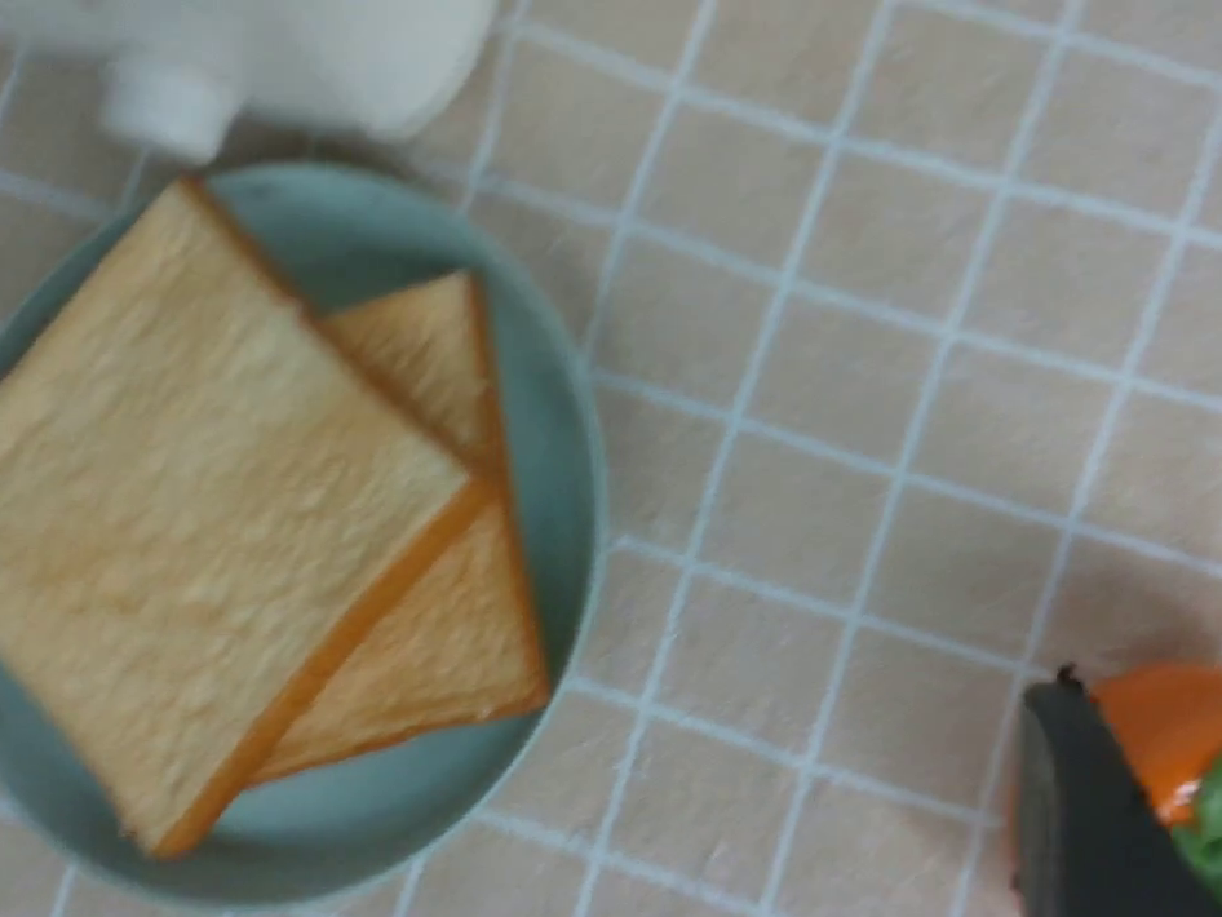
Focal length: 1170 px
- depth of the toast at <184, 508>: 305 millimeters
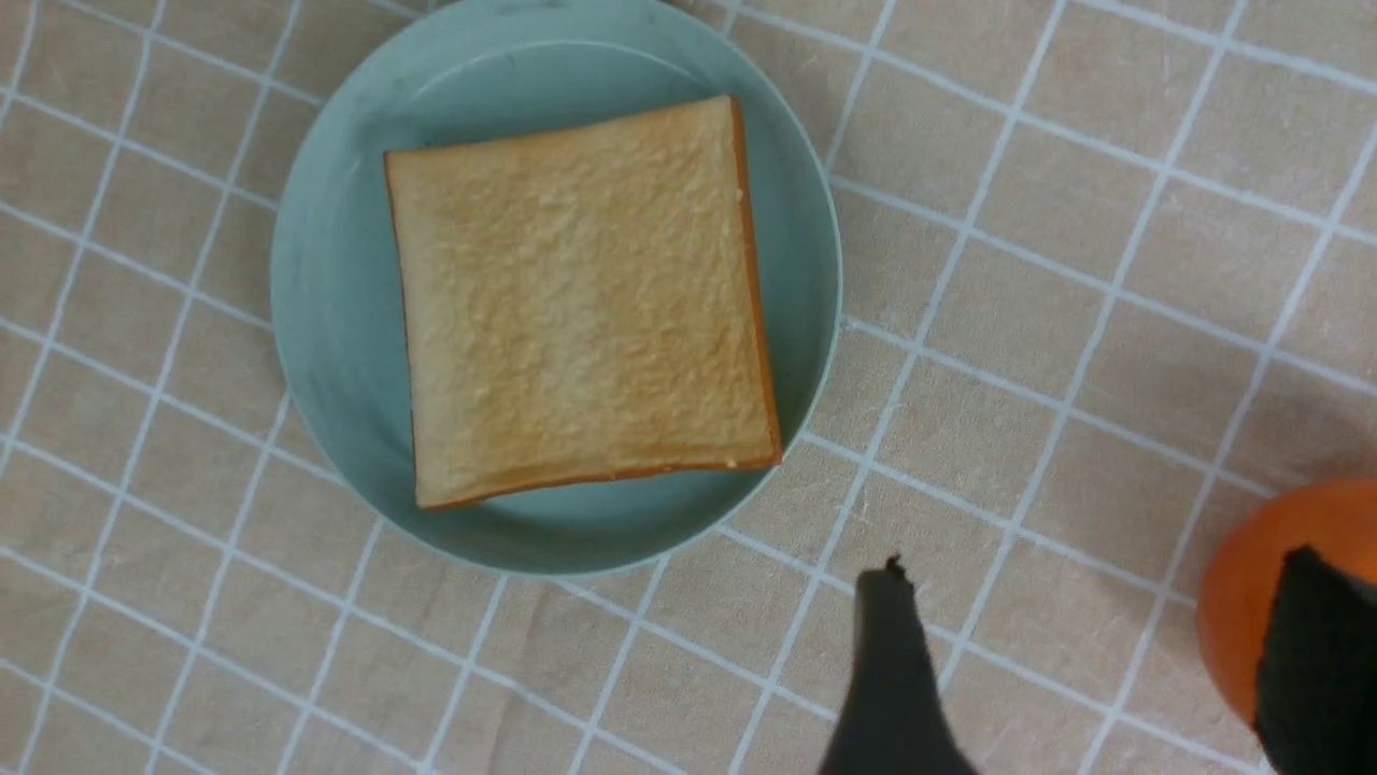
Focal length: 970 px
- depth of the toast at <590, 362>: 290 millimeters
